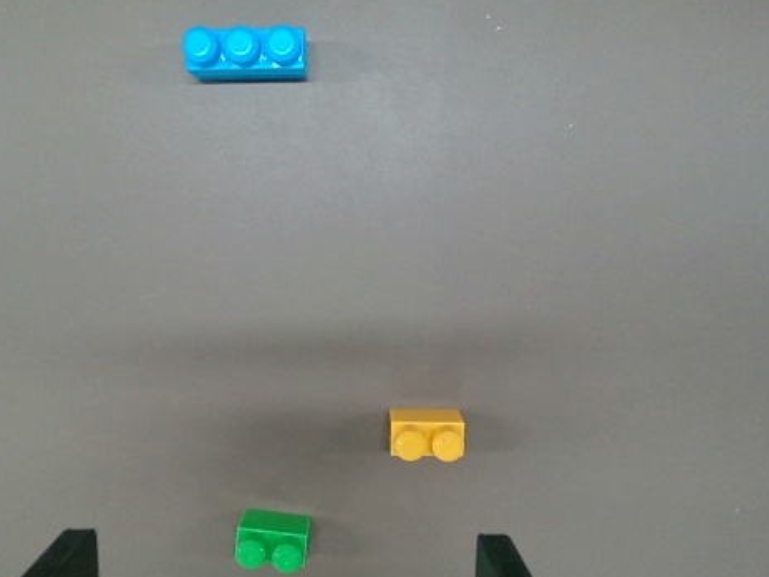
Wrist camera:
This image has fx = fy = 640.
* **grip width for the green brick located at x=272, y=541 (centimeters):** 6.4
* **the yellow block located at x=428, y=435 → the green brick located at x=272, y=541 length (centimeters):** 16.6
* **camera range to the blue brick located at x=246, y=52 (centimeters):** 49.2
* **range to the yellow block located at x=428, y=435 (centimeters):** 54.6
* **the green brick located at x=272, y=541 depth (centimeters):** 56.2
